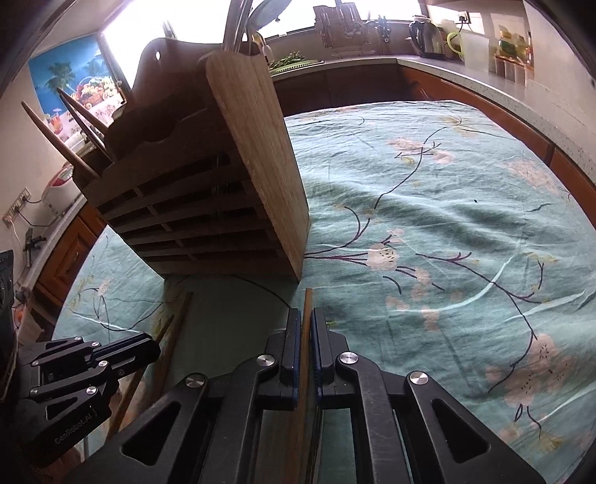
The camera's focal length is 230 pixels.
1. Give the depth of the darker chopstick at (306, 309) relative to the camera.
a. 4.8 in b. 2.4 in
a. 4.8 in
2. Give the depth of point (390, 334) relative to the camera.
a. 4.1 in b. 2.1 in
a. 4.1 in
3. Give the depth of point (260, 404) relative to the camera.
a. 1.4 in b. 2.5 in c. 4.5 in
b. 2.5 in
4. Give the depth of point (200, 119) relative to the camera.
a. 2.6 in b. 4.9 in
a. 2.6 in
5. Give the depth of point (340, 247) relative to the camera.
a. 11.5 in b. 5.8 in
b. 5.8 in
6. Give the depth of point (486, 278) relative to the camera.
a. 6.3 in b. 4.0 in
b. 4.0 in
